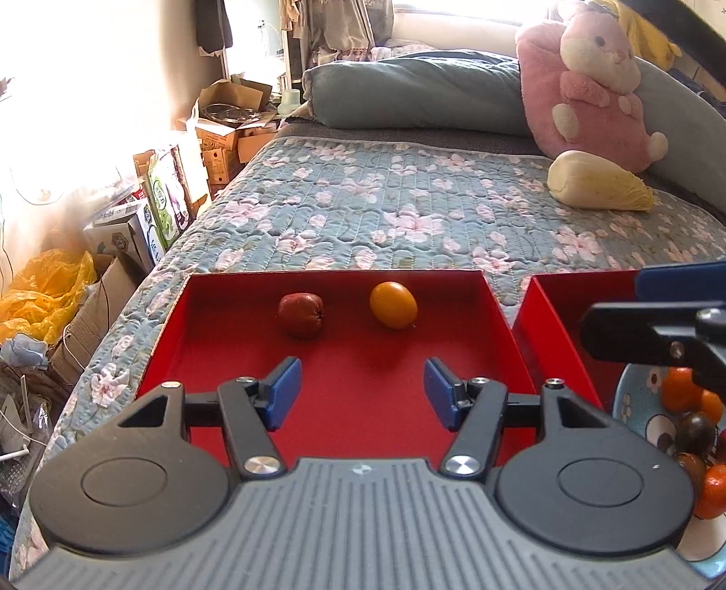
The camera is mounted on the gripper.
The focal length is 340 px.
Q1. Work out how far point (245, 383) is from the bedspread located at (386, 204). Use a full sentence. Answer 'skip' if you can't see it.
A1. The distance from point (245, 383) to the bedspread located at (386, 204) is 330 millimetres.

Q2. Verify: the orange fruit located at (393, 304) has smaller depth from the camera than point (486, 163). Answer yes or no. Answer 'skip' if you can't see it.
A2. yes

